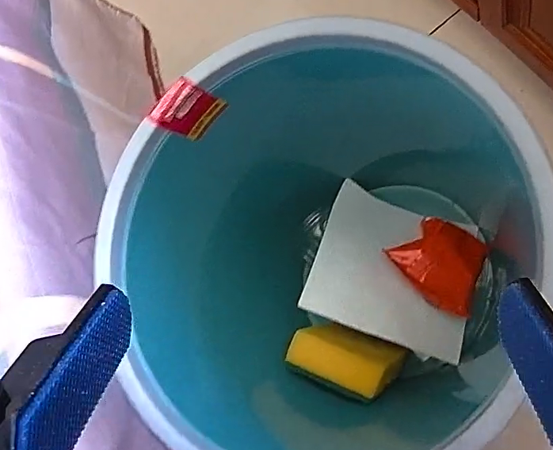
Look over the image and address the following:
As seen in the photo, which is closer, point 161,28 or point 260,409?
point 260,409

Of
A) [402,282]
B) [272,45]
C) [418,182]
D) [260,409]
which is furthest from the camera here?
[418,182]

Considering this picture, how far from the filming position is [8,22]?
33.0cm

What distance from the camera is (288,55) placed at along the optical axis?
0.242 metres

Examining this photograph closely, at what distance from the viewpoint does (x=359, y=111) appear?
0.298 metres

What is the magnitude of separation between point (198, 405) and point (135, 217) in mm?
109

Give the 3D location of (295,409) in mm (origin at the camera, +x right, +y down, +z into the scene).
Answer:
(11, 123, 309)

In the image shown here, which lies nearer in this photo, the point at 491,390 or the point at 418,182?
the point at 491,390

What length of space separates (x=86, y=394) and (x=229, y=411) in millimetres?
188

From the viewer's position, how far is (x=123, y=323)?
11.4 centimetres

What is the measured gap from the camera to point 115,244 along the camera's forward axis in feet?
0.844

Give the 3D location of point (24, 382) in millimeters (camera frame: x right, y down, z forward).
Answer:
(-46, 30, 77)

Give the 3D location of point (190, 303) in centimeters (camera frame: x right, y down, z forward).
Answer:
(-5.6, 5.2, 31.2)

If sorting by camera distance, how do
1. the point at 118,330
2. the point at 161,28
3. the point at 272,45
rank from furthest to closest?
1. the point at 161,28
2. the point at 272,45
3. the point at 118,330

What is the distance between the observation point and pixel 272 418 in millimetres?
286

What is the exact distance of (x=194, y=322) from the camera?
1.017ft

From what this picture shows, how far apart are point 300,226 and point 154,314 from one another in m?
0.171

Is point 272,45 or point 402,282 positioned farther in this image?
point 402,282

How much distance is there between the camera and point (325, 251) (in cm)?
37.0

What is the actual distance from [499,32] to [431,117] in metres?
0.327

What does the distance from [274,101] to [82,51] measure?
254mm

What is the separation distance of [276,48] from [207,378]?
0.634 ft

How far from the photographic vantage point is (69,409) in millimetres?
84
